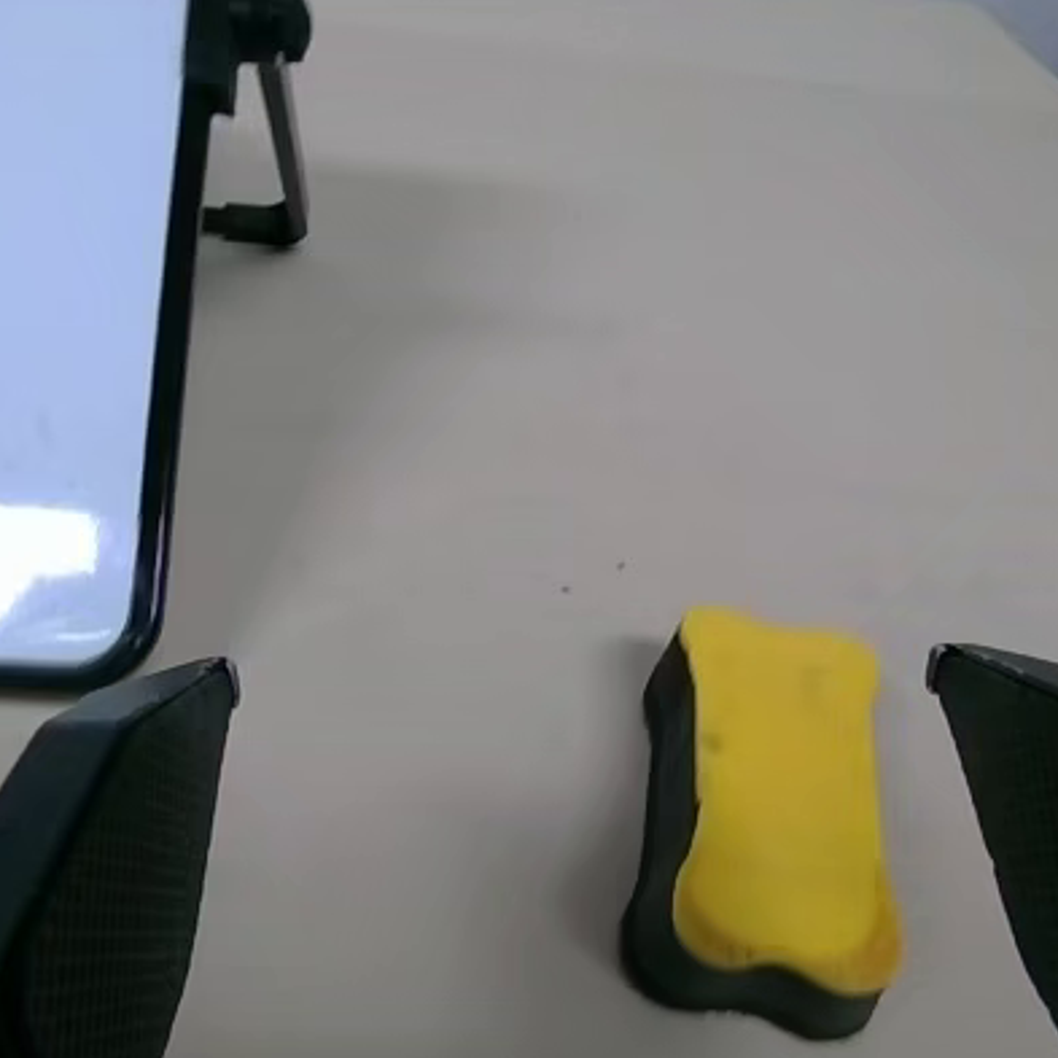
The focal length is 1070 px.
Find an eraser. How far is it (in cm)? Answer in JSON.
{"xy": [765, 811], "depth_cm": 16.2}
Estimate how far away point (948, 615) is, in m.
0.22
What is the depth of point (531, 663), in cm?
20.0
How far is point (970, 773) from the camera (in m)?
0.10
